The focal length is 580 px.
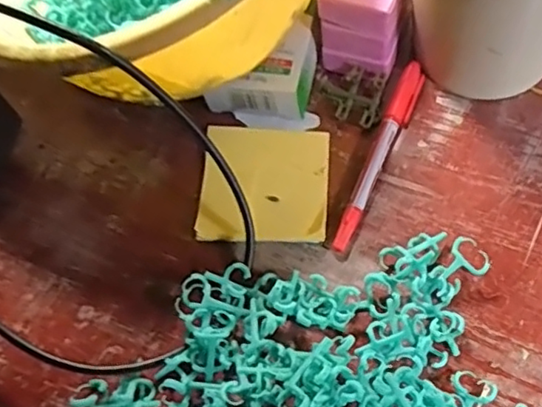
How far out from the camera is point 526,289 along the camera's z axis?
0.305m

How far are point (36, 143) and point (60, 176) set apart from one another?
3.0cm

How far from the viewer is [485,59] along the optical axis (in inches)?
13.46

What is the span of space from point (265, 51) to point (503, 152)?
0.155 m

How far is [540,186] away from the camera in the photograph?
337mm

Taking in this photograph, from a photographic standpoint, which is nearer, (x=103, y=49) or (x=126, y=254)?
(x=103, y=49)

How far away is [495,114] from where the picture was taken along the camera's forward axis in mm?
369

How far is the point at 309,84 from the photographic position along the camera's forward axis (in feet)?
1.285

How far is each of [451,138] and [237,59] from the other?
5.35 inches

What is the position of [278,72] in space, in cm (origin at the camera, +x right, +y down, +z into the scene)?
(0.9, -7.6, 37.4)

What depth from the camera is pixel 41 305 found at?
0.349 metres

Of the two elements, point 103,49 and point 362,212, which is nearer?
point 103,49

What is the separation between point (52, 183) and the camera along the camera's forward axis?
0.390m

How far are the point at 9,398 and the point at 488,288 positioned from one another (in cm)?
26.6

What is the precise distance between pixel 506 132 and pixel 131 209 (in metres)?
0.237

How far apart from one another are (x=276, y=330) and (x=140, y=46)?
152 millimetres

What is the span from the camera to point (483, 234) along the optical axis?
327mm

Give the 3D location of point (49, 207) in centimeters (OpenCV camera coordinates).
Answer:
(-12.7, 0.6, 38.1)

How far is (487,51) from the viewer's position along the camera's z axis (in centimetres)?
33.5

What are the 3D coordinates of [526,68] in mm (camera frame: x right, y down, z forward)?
(161, -84, 357)
